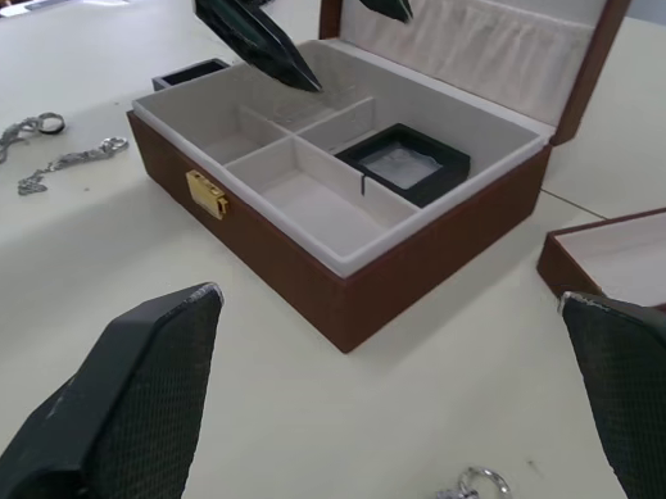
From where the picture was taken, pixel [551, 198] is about 33.8 centimetres away.
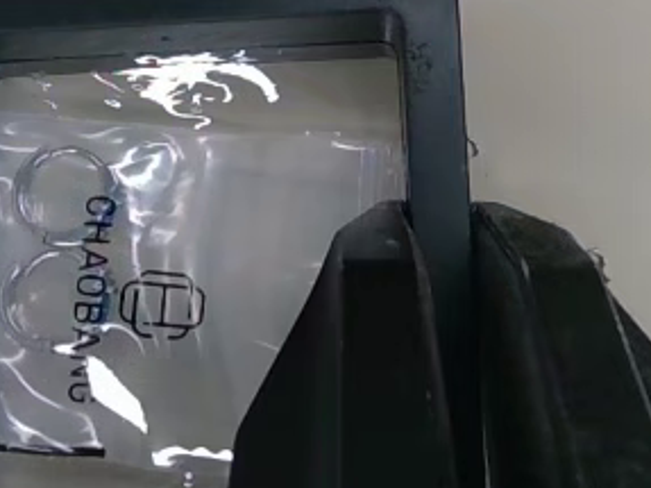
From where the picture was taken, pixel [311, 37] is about 10.0 centimetres away.
